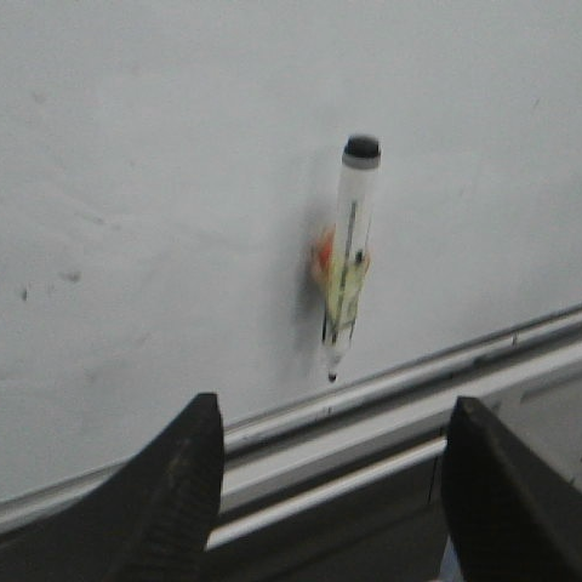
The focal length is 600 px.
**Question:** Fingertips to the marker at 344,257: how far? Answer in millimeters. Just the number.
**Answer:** 145

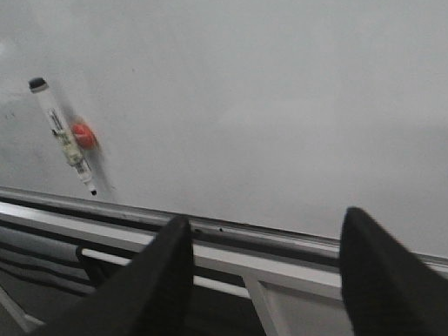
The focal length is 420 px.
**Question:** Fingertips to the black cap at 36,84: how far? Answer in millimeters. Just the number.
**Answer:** 361

